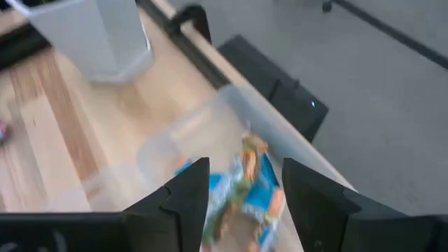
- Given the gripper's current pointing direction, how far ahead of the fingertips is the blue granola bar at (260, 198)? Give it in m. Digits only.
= 0.092
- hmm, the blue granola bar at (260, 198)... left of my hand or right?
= right
